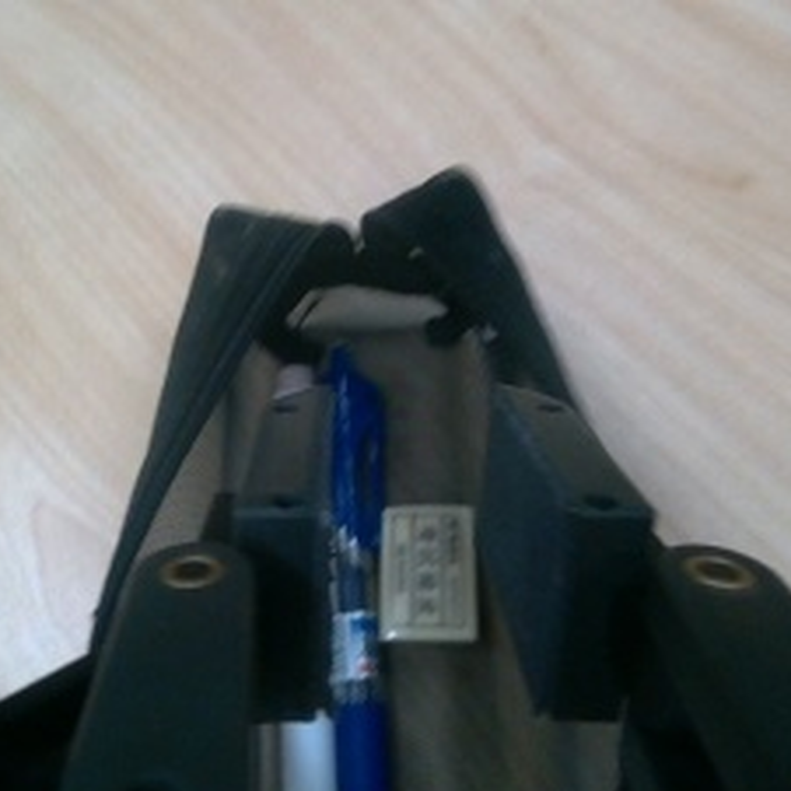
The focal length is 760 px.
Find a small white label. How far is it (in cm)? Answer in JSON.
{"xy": [428, 575], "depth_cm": 19.4}
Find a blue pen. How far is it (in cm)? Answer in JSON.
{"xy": [355, 526], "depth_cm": 19.3}
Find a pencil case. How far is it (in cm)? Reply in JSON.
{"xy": [365, 330], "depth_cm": 22.3}
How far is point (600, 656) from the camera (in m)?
0.078
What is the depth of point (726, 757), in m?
0.054
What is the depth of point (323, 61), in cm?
26.8
